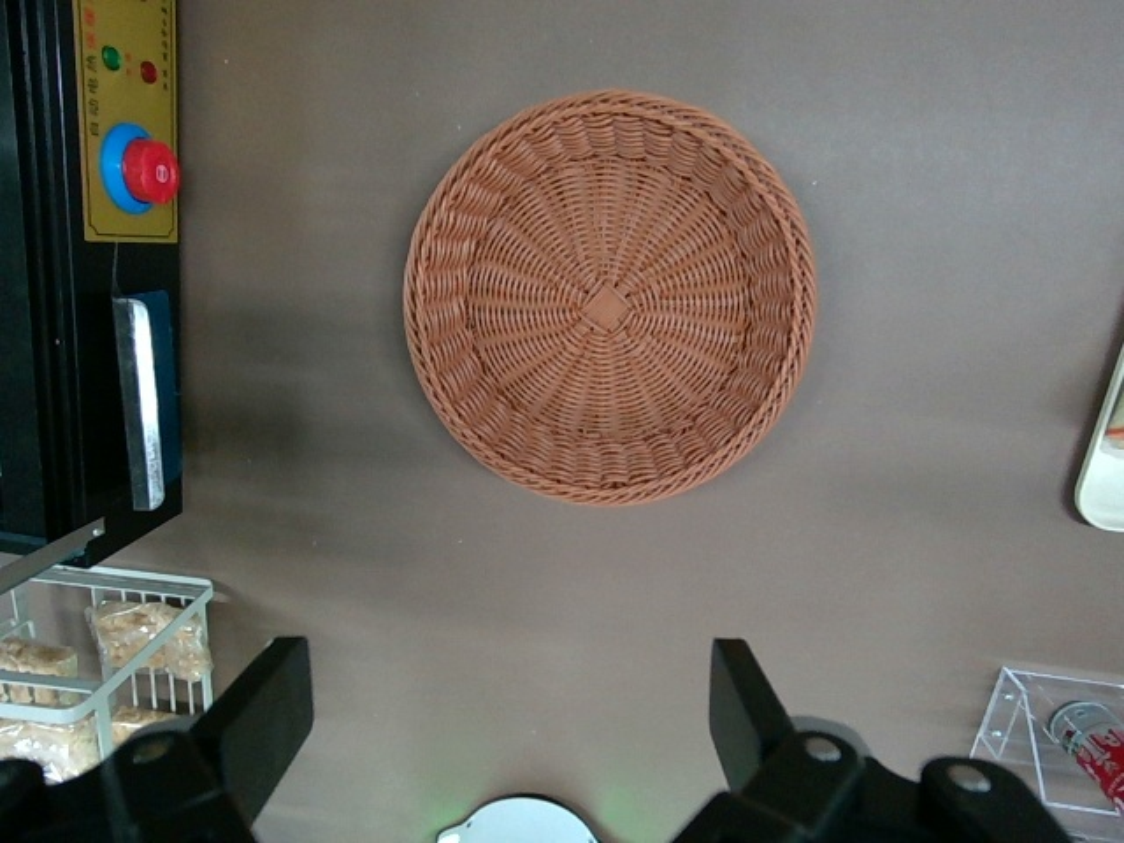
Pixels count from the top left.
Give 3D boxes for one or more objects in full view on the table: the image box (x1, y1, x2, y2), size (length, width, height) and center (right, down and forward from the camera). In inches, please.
round wicker basket: [404, 91, 815, 504]; [11.2, 11.1, 2.3]; [1.3, -3.3, 20.1] in

